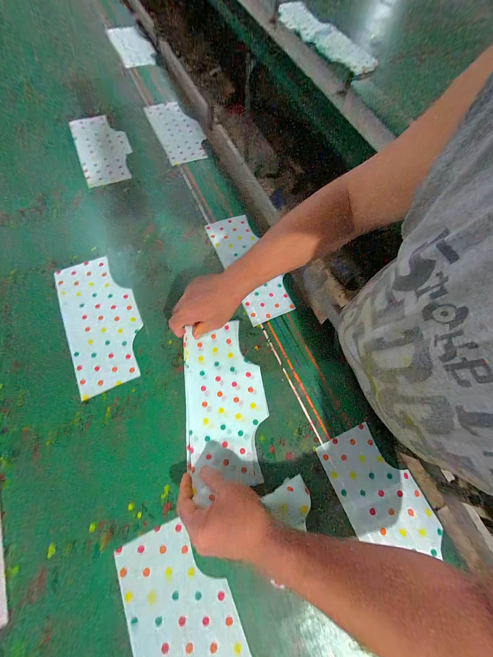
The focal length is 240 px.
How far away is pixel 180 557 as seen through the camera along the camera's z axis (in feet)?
1.13

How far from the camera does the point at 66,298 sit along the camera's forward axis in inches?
19.19

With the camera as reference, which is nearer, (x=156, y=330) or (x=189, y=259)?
(x=156, y=330)

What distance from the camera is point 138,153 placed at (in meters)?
0.67

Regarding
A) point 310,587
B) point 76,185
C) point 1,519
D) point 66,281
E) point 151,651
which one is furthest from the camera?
point 76,185

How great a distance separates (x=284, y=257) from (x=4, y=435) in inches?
21.76

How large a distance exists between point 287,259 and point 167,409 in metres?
0.34

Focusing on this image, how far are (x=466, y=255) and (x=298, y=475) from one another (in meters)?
0.36

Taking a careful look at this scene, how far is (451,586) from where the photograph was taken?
0.783 ft

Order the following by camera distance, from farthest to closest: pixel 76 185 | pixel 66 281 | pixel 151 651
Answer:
pixel 76 185
pixel 66 281
pixel 151 651

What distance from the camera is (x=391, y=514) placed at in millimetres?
378

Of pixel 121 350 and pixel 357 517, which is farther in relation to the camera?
pixel 121 350

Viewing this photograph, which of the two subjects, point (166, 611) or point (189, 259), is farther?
point (189, 259)

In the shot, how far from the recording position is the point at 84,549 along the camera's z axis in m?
0.34

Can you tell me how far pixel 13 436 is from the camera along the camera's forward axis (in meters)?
0.39

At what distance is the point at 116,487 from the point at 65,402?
0.17 metres

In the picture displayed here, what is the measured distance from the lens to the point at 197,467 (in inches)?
14.67

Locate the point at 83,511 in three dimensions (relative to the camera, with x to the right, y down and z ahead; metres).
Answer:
(-0.248, 0.279, 0.358)

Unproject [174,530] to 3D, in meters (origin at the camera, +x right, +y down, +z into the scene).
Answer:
(-0.109, 0.306, 0.356)

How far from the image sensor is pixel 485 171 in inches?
7.28

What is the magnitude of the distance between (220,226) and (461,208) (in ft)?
1.58

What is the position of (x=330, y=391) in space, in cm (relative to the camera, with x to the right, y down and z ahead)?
(16.1, 12.0, 44.9)

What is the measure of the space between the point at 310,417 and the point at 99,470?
1.189 feet
